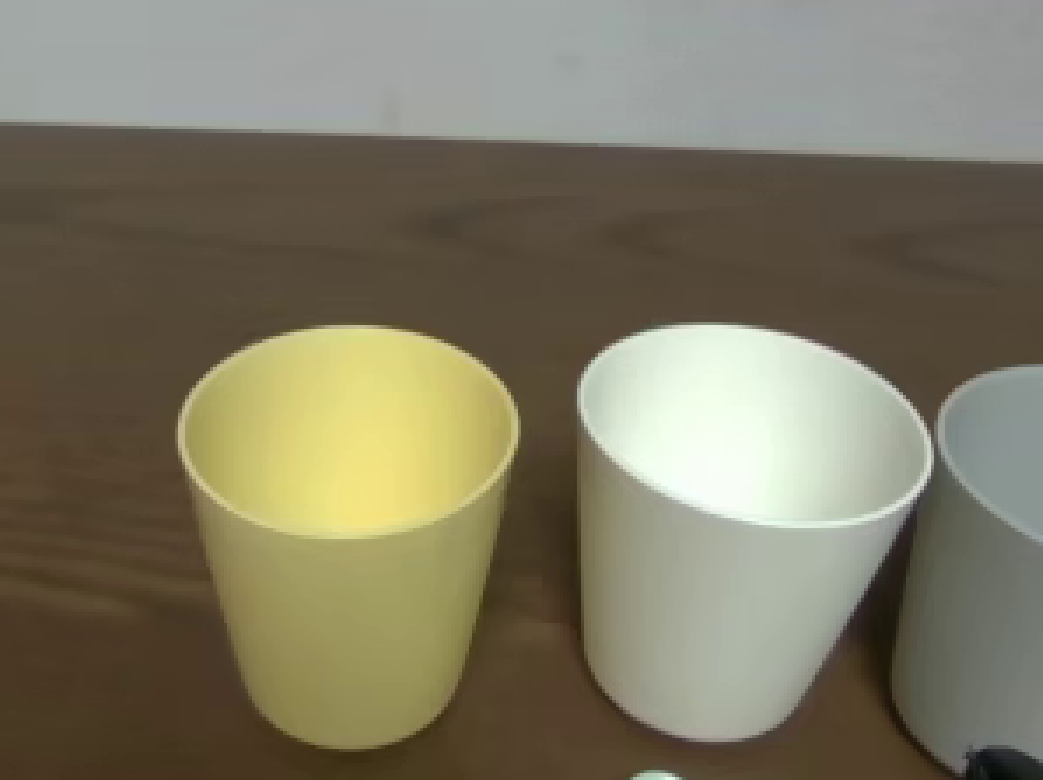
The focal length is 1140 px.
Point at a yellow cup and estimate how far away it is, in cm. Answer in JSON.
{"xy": [348, 424], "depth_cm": 29.4}
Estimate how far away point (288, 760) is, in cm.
27.9
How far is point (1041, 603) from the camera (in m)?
0.228
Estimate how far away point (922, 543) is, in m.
0.262
